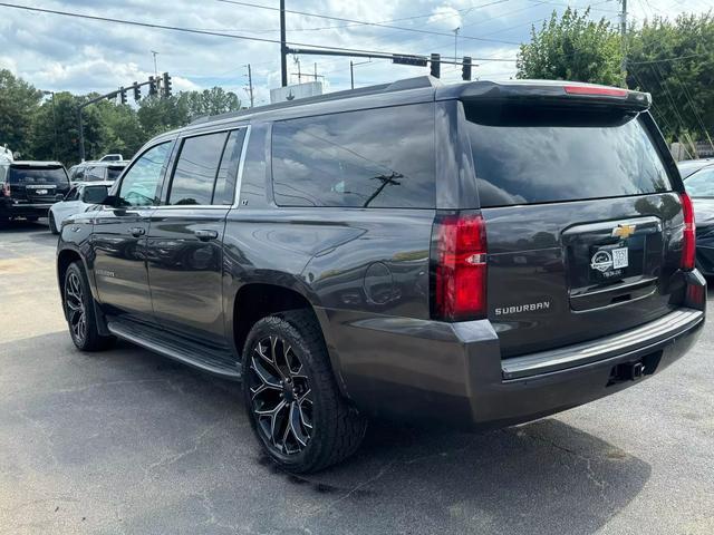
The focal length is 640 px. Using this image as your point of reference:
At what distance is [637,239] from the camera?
10.2 feet

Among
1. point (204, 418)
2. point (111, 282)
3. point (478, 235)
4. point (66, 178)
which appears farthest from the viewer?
point (66, 178)

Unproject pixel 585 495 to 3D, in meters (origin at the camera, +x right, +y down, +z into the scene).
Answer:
(1.11, 1.11, 3.10)

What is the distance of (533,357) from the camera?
274 centimetres

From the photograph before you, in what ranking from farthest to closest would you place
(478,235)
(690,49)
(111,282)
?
(690,49) → (111,282) → (478,235)

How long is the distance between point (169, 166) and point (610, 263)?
10.2 ft

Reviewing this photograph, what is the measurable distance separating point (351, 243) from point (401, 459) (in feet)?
4.50

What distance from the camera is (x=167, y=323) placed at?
4527 mm

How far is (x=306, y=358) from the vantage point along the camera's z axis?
10.5 ft

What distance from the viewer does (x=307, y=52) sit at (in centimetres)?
2162

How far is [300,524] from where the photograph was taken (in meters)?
2.94

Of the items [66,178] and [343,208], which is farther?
[66,178]

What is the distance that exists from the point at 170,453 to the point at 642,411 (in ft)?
9.75

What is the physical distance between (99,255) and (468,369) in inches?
148

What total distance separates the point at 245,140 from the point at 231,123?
28 centimetres

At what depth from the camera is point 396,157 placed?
2906 millimetres

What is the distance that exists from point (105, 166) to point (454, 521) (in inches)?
773

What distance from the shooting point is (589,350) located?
2.87m

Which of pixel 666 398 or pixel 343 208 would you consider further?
pixel 666 398

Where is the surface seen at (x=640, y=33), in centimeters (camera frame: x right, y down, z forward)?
(1549, -1275, 3472)

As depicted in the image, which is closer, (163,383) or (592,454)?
(592,454)

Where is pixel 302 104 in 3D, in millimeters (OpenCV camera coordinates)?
(-309, -934, 3637)

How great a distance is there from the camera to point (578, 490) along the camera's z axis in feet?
10.3
